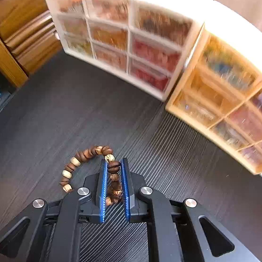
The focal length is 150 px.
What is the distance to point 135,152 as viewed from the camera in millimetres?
156

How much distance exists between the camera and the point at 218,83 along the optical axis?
10.4 cm

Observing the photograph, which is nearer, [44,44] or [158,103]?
[158,103]

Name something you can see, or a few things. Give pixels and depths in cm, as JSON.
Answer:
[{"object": "dark ribbed tabletop", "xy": [47, 125], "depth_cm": 15.8}]

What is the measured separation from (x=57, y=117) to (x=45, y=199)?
10.1cm

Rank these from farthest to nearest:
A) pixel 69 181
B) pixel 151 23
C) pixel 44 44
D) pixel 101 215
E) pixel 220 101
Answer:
1. pixel 44 44
2. pixel 69 181
3. pixel 220 101
4. pixel 151 23
5. pixel 101 215

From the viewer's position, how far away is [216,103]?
0.407ft

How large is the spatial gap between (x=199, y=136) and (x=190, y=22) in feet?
0.43

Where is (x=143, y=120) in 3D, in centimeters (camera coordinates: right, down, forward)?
(1.5, -1.3, 16.8)

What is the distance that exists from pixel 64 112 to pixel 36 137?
0.05 meters

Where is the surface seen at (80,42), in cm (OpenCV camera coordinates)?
(-6.8, -12.4, 16.8)

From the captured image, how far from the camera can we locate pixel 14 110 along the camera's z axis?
161 millimetres

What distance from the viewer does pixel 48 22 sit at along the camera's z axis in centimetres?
25.3

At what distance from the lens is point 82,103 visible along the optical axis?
0.559ft

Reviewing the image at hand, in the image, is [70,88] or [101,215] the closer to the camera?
[101,215]

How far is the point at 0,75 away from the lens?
0.24 metres

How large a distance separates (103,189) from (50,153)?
0.10 m

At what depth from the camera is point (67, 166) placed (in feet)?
0.45
